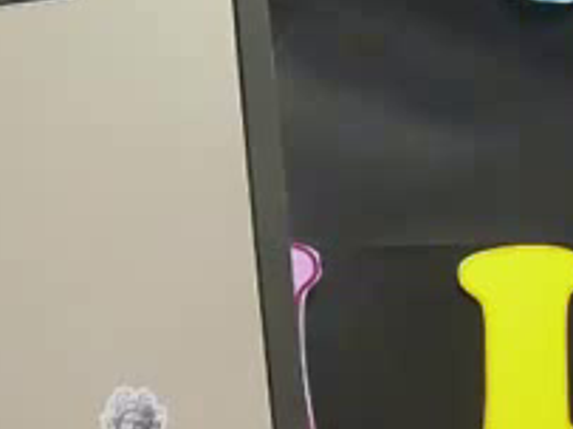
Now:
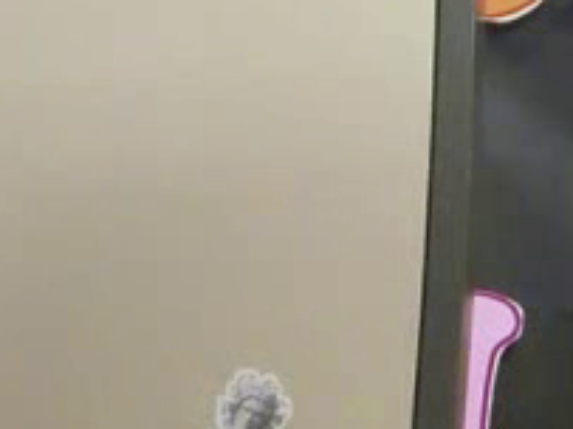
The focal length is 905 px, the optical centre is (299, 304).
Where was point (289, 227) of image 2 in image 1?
[133, 258]
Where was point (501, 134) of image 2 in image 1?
[268, 93]
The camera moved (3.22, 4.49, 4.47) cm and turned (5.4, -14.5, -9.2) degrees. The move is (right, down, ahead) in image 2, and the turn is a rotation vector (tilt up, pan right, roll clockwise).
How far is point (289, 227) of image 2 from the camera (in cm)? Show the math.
In image 1: (133, 258)
Lens distortion: too large to triangulate
Depth ≈ 34.6 cm
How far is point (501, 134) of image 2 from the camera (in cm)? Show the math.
In image 1: (268, 93)
Lens distortion: too large to triangulate
Depth ≈ 84.2 cm
